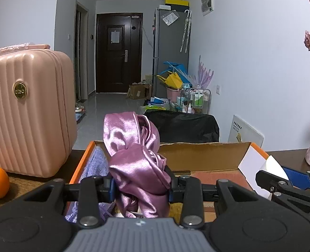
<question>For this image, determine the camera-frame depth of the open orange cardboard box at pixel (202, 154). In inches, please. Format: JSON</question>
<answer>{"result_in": 13.3}</answer>
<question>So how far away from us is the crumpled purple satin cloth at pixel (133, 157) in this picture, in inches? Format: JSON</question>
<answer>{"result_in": 4.8}</answer>
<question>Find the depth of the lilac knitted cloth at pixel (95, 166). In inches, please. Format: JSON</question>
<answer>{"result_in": 8.0}</answer>
